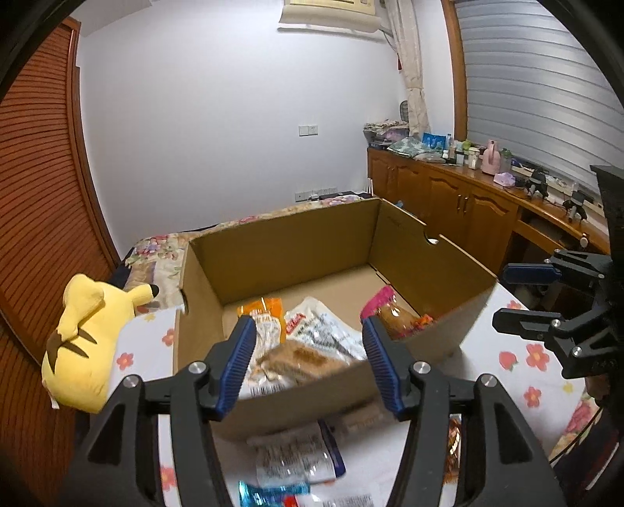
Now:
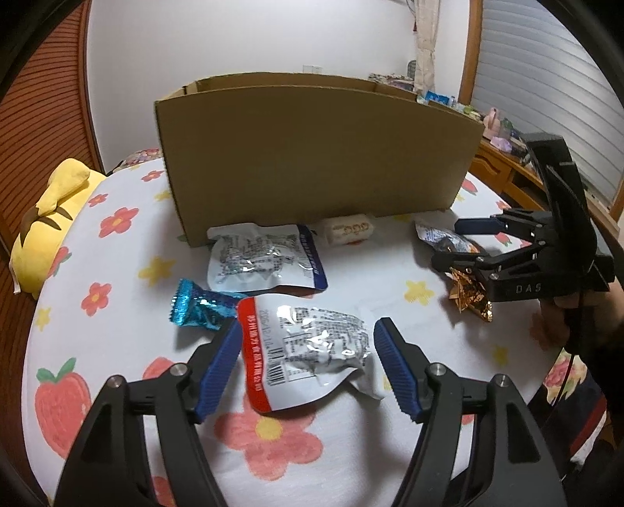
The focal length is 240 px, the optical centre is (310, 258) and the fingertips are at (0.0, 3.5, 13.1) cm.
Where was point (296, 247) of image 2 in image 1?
[319, 444]
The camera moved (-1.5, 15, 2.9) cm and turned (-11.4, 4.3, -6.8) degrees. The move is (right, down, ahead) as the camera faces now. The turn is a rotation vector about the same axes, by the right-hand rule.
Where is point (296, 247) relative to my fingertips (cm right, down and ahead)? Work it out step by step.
Same point in image 1: (319, 444)
Lens distortion: too large to triangulate
Estimated depth ≈ 18.4 cm
Right of the camera = (x - centre x) · depth / focal length = (296 - 310) · 18.4 / 240 = -1.1 cm
Down from the camera = (y - centre y) · depth / focal length = (247 - 258) · 18.4 / 240 = -0.8 cm
From the fingertips = (right, down, depth) - fingertips = (-1.1, -0.8, 18.4) - (0.0, 3.5, 13.1) = (-1.1, -4.3, 5.3) cm
Between the fingers? no
